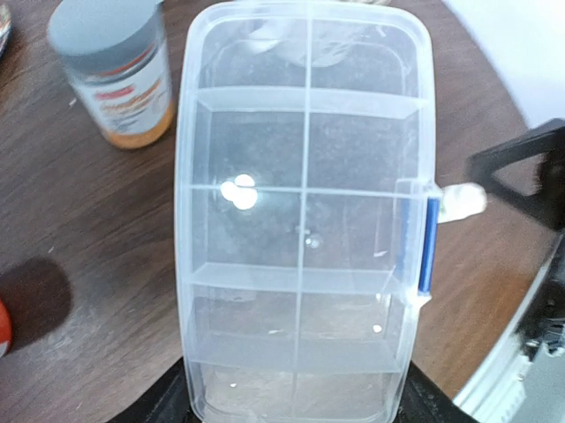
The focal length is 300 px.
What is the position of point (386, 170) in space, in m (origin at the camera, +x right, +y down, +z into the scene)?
(0.027, -0.014, 0.081)

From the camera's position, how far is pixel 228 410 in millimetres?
75

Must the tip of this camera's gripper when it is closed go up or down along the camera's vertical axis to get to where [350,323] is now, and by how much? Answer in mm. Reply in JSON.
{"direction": "up", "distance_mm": 24}

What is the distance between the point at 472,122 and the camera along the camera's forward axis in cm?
29.2

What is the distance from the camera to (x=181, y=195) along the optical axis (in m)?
0.070

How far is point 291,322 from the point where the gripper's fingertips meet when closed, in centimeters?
2.9

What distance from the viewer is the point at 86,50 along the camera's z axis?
0.085 metres

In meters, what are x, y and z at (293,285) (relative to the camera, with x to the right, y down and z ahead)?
(0.001, 0.017, 0.076)

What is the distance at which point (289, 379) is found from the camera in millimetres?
74

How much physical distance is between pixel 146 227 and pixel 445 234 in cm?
25.0

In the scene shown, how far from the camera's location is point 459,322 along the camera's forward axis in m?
0.244

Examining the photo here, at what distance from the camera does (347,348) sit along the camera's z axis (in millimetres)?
76

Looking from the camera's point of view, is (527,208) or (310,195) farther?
(527,208)

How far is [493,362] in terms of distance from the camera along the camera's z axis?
0.254 m

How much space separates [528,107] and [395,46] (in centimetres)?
45.9

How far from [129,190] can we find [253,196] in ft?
0.469

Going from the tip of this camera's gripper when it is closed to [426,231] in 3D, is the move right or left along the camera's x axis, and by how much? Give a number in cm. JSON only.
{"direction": "right", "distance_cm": 3.3}

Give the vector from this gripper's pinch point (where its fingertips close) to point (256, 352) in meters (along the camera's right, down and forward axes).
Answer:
(-0.010, -0.017, -0.017)

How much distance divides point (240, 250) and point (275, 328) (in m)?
0.024

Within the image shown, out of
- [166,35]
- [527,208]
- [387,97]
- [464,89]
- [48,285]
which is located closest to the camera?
[387,97]

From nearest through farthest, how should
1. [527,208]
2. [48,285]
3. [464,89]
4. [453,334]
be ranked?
[527,208]
[48,285]
[453,334]
[464,89]

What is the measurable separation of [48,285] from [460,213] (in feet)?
1.025

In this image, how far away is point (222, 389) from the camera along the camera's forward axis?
0.075 meters

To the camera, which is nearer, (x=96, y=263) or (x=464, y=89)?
(x=96, y=263)

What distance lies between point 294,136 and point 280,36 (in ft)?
0.096

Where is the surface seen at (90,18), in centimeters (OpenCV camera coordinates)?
(-8.5, -8.6, 8.6)

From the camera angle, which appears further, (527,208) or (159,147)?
(159,147)
